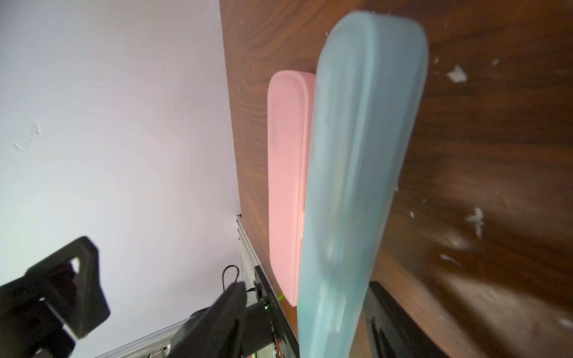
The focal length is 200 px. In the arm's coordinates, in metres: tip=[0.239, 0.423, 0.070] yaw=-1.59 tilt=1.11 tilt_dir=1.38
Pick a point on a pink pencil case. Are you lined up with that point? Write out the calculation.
Pink pencil case: at (291, 86)
Going straight down, the gripper lands at: (378, 258)
Error right in the image: about -0.075 m
Error up in the image: about 0.094 m
Image right, in the arm's axes = (cos(yaw), sin(yaw)) = (cos(-1.59), sin(-1.59)) = (-0.019, -1.000)
Image up, in the arm's axes = (-sin(yaw), cos(yaw)) = (1.000, -0.019)
Move = error right * image right + error up * image up = -0.075 * (-0.019, -1.000) + 0.094 * (1.000, -0.019) = (0.095, 0.073) m
Target = tip + move = (0.239, 0.423) + (0.095, 0.073) = (0.334, 0.496) m
Length of the move = sqrt(0.095^2 + 0.073^2) = 0.120 m
Lined up (within 0.02 m)? 0.120 >= 0.02, so no
